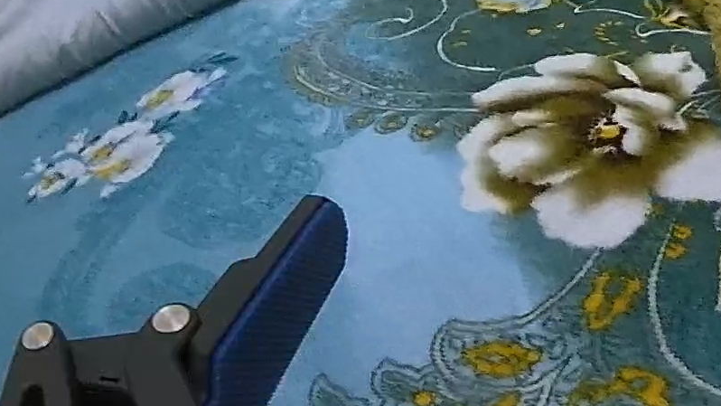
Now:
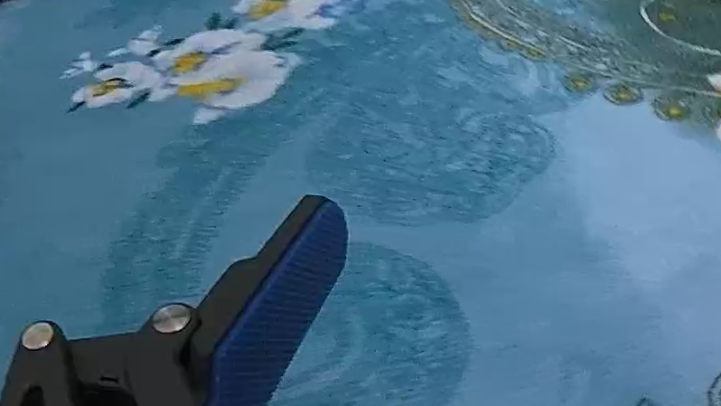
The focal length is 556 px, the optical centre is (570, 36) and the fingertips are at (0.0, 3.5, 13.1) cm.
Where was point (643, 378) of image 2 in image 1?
[330, 359]
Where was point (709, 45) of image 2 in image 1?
[488, 63]
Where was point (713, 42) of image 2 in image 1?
[493, 59]
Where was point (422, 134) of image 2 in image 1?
[235, 179]
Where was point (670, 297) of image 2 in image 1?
[373, 294]
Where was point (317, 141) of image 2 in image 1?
[170, 195]
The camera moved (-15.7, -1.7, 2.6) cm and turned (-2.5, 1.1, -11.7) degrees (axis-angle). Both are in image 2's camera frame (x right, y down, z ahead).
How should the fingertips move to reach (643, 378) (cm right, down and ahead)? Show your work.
Match in image 1: (330, 359)
Lens distortion: too large to triangulate
Estimated depth ≈ 16.8 cm
Right of the camera ≈ 2.6 cm
Down from the camera ≈ 12.0 cm
From the fingertips = (right, down, depth) - fingertips = (2.6, 12.0, 16.8) - (0.0, 3.5, 13.1) = (2.6, 8.5, 3.7) cm
Between the fingers? no
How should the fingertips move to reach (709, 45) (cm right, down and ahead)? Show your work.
Match in image 1: (488, 63)
Lens distortion: small
With the camera's turn undone = (488, 63) rotated by (2.5, -1.1, 11.7) degrees = (476, 21)
Parallax in x = 476 - 709 = -233 px
Pixels from centre = 476 - 570 = -94 px
Depth = (focal length · move right - pixels from centre · move ahead) / parallax = (556 · (-15.7) - (-94) · 2.6) / (-233) = (-8729.2 - (-244.4)) / (-233) = -8484.8 / (-233) = 36.4 cm
Right of the camera ≈ 9.3 cm
Down from the camera ≈ 0.6 cm
From the fingertips = (right, down, depth) - fingertips = (9.3, 0.6, 36.4) - (0.0, 3.5, 13.1) = (9.3, -2.9, 23.3) cm
Between the fingers? no
